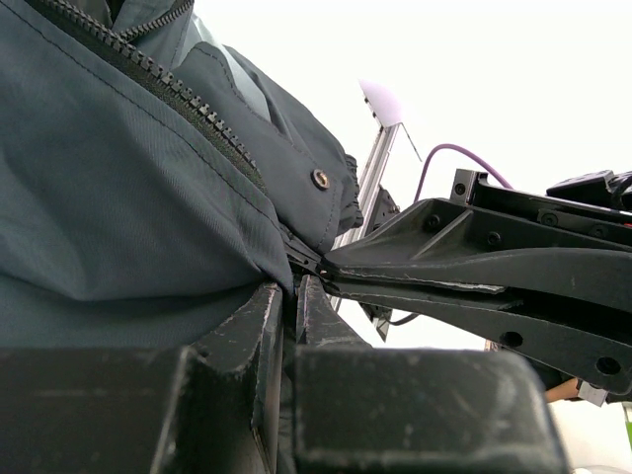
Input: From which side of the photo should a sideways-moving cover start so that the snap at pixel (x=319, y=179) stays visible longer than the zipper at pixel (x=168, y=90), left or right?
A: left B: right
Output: A
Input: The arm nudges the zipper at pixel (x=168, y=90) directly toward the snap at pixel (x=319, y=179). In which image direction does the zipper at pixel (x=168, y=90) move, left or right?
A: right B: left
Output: A
